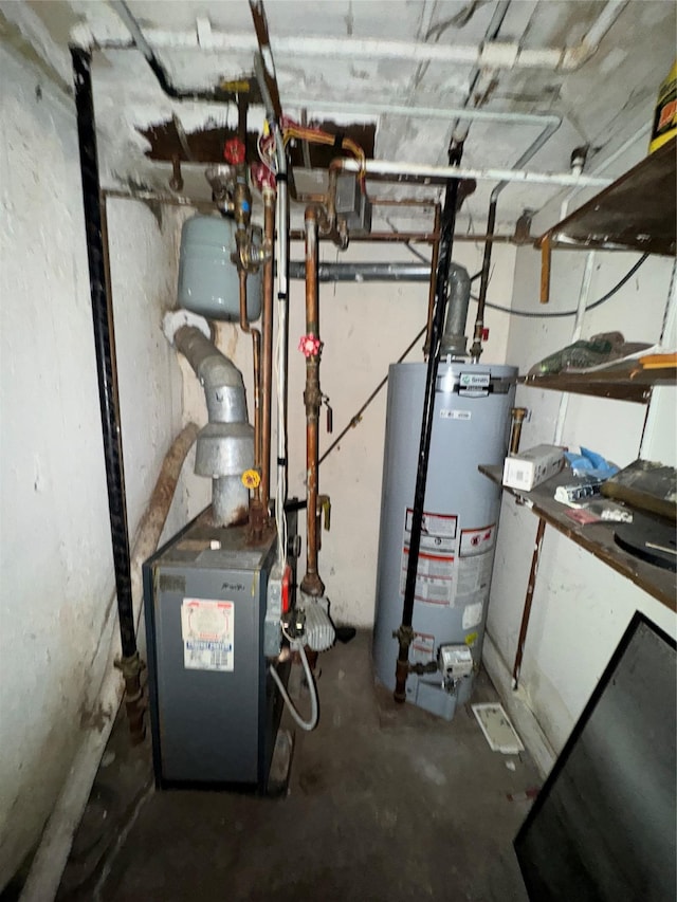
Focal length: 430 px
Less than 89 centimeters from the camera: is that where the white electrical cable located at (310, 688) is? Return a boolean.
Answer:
False
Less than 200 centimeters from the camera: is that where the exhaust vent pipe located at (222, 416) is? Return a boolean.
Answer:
True
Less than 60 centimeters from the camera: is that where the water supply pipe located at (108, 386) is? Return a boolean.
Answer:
False
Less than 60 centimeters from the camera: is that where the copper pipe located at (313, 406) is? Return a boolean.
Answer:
False
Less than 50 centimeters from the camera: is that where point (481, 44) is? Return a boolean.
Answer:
False
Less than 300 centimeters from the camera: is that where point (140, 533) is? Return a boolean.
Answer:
True
